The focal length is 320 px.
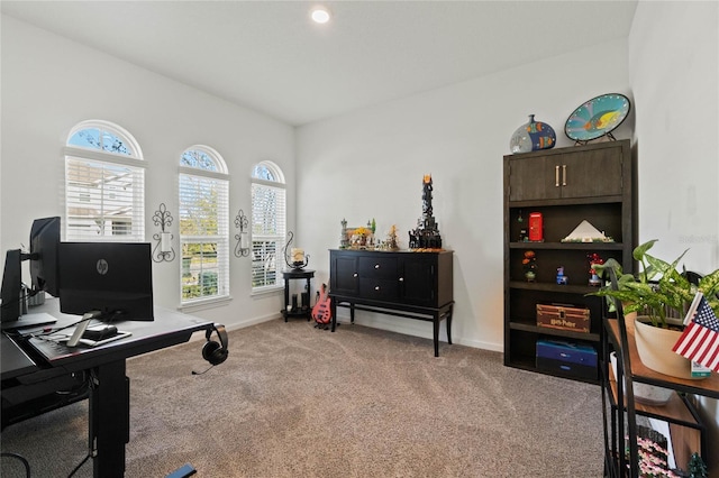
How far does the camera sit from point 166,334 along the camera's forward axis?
1.57m

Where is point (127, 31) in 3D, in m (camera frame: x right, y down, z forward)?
(-2.01, -1.80, 2.77)

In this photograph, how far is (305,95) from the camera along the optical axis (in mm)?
4027

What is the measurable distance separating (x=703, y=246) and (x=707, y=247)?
1.5 inches

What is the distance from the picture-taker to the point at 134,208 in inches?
131

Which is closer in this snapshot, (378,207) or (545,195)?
(545,195)

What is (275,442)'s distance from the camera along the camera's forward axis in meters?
1.94

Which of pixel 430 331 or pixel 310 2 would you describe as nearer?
pixel 310 2

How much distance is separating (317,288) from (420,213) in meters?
2.00

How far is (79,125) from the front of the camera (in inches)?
116

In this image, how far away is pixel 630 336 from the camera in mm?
1114

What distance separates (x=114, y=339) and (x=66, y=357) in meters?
0.20

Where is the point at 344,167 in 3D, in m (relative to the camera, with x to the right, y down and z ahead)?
(-0.22, -1.02, 4.57)

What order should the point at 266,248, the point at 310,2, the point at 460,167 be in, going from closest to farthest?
the point at 310,2 → the point at 460,167 → the point at 266,248

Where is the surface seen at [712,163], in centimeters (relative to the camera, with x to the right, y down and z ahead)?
(133, -28, 120)

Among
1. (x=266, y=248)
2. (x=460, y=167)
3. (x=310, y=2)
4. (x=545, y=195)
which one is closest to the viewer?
(x=310, y=2)

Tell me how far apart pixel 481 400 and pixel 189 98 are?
4316mm

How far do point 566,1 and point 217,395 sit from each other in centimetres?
402

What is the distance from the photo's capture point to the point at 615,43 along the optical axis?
2.87 m

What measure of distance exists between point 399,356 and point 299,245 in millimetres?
2514

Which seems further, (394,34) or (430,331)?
(430,331)

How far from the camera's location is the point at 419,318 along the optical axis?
3.56 metres

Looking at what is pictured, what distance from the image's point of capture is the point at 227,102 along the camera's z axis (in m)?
4.15
